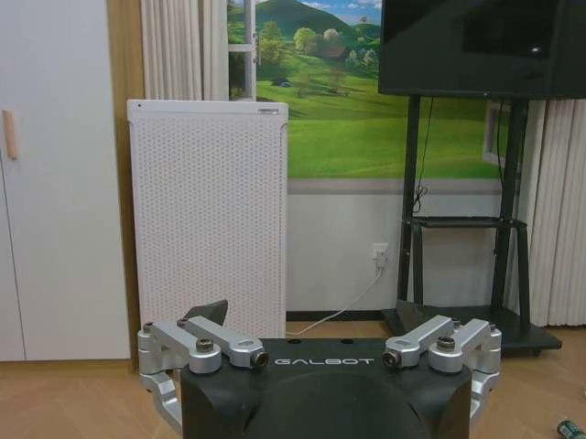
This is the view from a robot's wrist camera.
Depth estimate for the spot at (127, 95), please. Use metres. Round it.
Roughly 1.4 m from the viewpoint.
Depth estimate for the spot at (189, 85), please. Use metres. Round it.
Roughly 1.6 m from the viewpoint.
Depth estimate for the spot at (392, 255), please. Use metres. Round it.
Roughly 1.9 m from the viewpoint.
